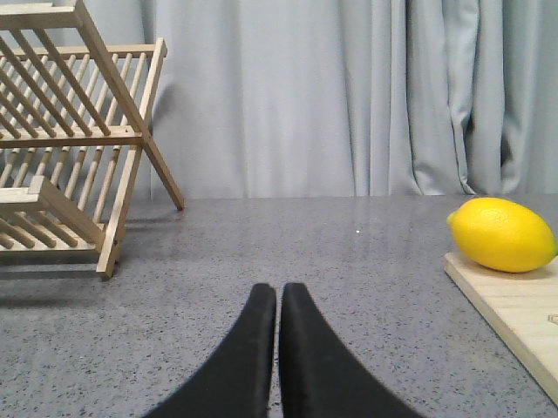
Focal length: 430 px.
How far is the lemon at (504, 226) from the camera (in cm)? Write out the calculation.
Real span: about 6.2 cm
Edges: (491, 268), (513, 202)
Span in the image = sqrt((513 - 491)^2 + (268 - 202)^2) = 70 px
Distance from the camera = focal length * real span / span in the image = 430 * 6.2 / 70 = 38.1 cm
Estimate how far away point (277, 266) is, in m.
0.477
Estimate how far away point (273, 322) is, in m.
0.096
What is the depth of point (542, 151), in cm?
77.1
